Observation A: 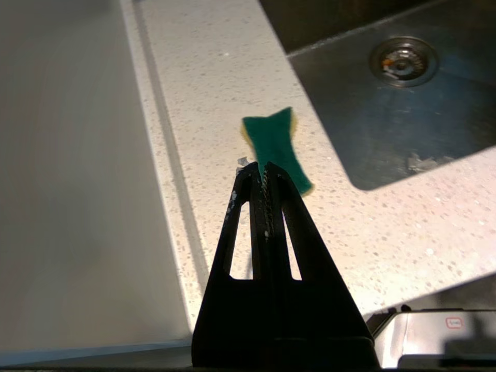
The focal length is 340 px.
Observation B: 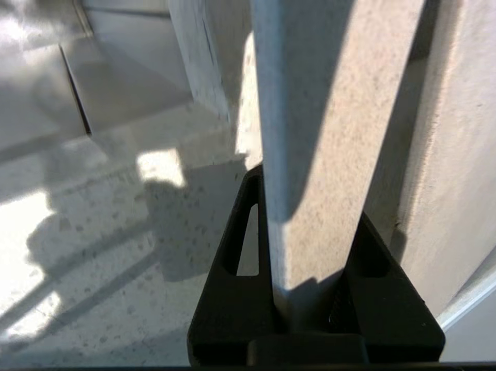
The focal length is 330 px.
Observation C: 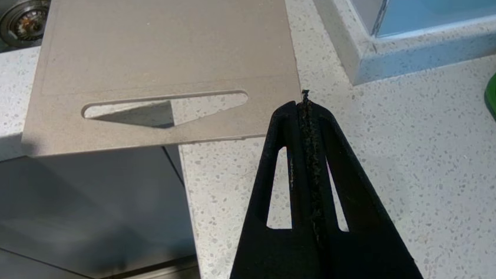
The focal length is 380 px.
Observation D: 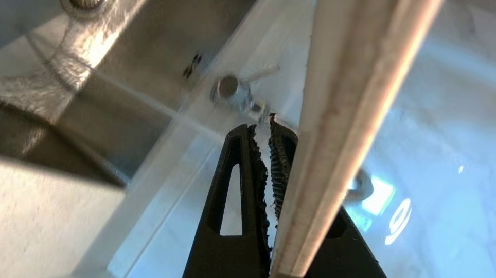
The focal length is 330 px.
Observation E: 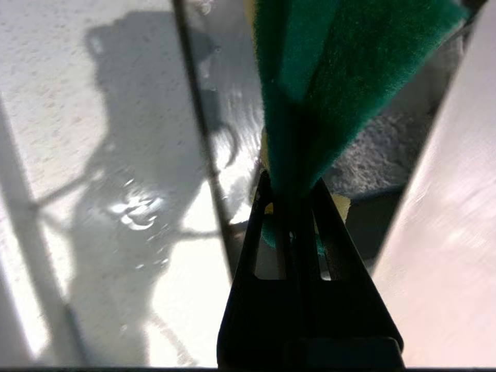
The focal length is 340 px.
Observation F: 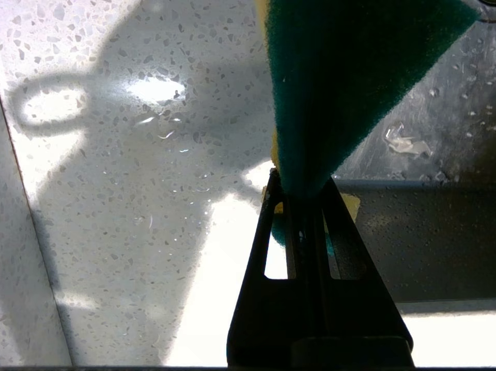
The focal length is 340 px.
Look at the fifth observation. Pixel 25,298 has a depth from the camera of 27 cm.
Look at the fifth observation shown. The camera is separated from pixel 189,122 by 32 cm.
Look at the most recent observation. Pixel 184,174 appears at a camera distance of 20 cm.
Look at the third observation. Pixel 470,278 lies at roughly 28 cm from the camera.
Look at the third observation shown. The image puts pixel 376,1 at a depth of 30 cm.
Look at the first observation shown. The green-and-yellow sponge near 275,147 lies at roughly 35 cm from the camera.
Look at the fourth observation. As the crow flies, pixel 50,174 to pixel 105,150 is 22 cm.
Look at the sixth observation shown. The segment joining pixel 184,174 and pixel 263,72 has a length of 7 cm.
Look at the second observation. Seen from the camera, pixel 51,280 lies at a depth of 13 cm.
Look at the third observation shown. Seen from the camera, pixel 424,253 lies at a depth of 29 cm.
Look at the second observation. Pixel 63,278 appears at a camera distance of 14 cm.
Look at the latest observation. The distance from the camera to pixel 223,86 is 18 cm.
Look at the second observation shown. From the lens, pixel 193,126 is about 13 cm away.
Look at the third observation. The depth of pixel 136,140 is 34 cm.
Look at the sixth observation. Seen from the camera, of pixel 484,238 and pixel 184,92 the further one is pixel 484,238.
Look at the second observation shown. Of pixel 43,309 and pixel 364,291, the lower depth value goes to pixel 364,291.
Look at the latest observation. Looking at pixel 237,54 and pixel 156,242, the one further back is pixel 156,242.
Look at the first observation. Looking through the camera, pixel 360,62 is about 66 cm away.
